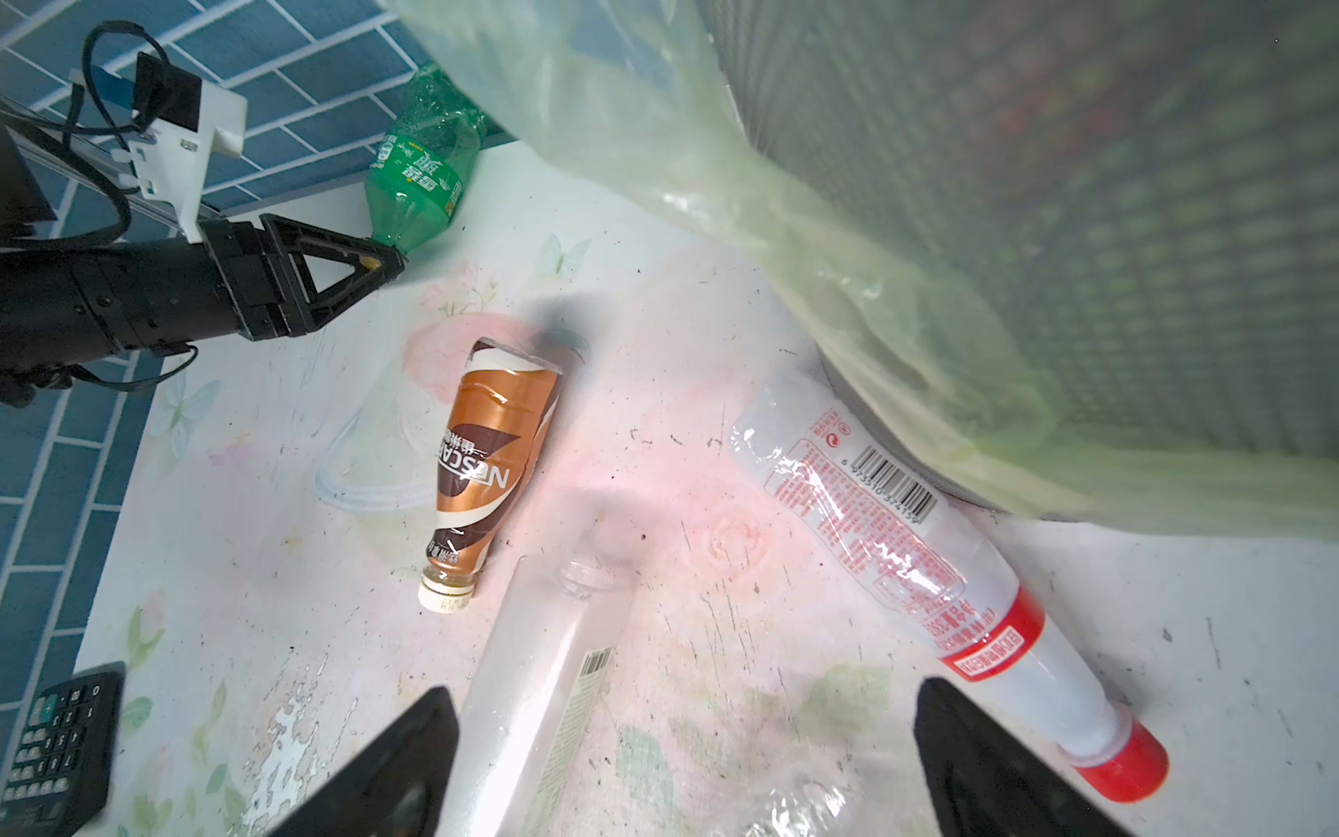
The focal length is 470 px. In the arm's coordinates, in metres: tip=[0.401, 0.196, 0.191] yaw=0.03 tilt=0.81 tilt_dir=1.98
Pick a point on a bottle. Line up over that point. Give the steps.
Bottle: at (420, 169)
Where the gripper would land: (796, 628)
Gap right in the image ≈ -0.267 m
Gap up in the image ≈ 0.322 m
Image right, in the arm's axes = (cos(yaw), sin(yaw)) = (cos(0.03), sin(0.03)) = (1.000, 0.030)
Image up, in the arm's axes = (-sin(yaw), cos(yaw)) = (-0.030, 1.000)
Move = gap right × image right + gap up × image up = -0.267 × (1.000, 0.030) + 0.322 × (-0.030, 1.000) = (-0.277, 0.314) m
New position = tip + move = (0.401, 0.196) + (-0.277, 0.314) = (0.124, 0.510) m
Distance to move = √((-0.277)² + 0.314²) = 0.419 m
Lined up to begin with (within 0.02 m)? 0.419 ≥ 0.02, so no
